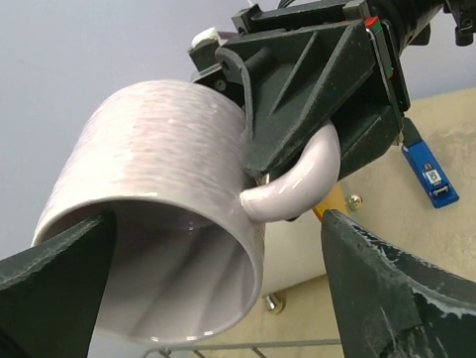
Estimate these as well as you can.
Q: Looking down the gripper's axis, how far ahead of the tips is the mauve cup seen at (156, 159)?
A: 0.8 centimetres
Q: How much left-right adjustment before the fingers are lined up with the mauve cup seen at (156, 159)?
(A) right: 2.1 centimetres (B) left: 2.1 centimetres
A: (B)
